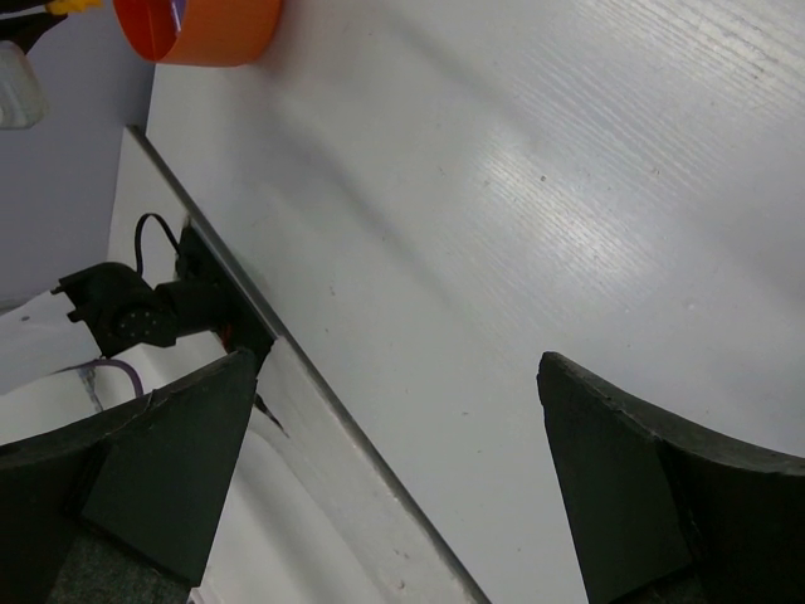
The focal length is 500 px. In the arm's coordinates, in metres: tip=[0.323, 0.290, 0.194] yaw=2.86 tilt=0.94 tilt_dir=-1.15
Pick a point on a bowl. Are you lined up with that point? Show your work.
Bowl: at (203, 25)
Where the gripper would land if lowered vertically: (613, 282)
Error right in the picture ≈ -0.290 m
Error up in the picture ≈ 0.174 m
Picture right, in the arm's axes = (cos(yaw), sin(yaw)) = (cos(2.86), sin(2.86)) = (-0.961, 0.278)
Picture up, in the arm's axes = (-sin(yaw), cos(yaw)) = (-0.278, -0.961)
Move = error right × picture right + error up × picture up = -0.290 × (-0.961, 0.278) + 0.174 × (-0.278, -0.961) = (0.230, -0.248) m
New position = tip + move = (0.323, 0.290) + (0.230, -0.248) = (0.553, 0.042) m
Length of the move = √(0.230² + (-0.248)²) = 0.338 m
Lined up (within 0.02 m)? 0.338 ≥ 0.02, so no
